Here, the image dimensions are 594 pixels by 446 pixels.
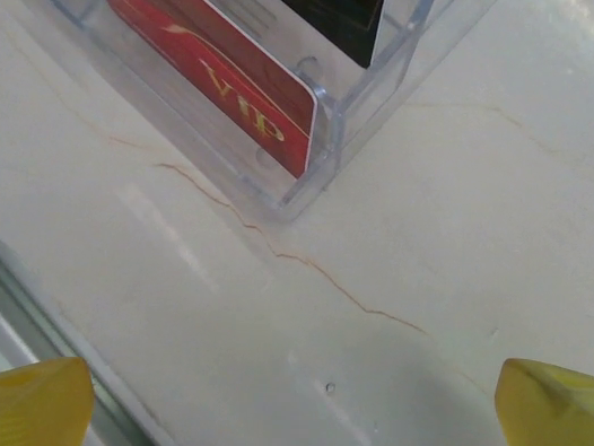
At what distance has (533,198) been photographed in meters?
0.121

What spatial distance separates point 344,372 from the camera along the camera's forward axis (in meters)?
0.133

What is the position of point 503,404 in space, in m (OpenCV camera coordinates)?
(0.044, 0.039, 0.095)

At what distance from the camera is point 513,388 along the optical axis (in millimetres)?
90

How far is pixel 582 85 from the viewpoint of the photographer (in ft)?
0.387

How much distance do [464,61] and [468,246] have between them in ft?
0.169

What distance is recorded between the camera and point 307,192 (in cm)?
13.3

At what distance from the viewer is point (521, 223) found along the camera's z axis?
0.400ft

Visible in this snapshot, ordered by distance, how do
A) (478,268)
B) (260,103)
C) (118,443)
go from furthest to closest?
(118,443) → (478,268) → (260,103)

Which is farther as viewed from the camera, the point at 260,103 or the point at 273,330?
the point at 273,330

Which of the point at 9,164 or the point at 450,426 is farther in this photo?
the point at 9,164

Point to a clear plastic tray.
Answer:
(415, 58)

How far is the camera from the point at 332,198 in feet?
0.432

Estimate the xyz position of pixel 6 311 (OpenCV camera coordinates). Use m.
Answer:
(-0.104, 0.031, 0.155)

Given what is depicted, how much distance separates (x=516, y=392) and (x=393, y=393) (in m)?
0.047

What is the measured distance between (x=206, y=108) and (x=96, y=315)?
0.257ft

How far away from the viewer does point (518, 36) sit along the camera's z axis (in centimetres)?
12.1

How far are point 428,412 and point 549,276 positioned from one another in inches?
2.02
